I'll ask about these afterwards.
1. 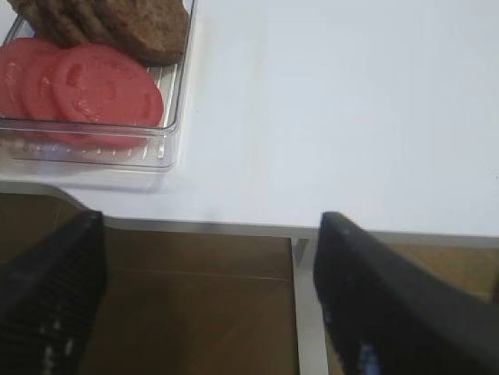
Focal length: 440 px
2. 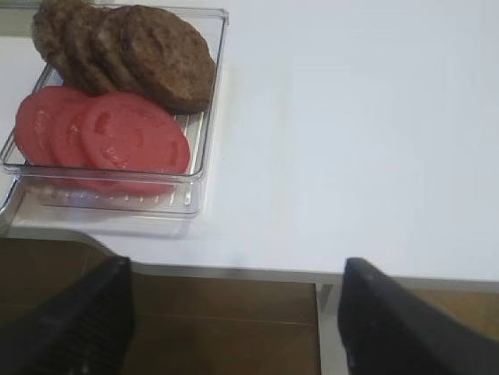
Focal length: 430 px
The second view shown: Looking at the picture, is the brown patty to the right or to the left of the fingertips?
left
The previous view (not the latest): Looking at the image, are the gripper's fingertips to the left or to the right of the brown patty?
right
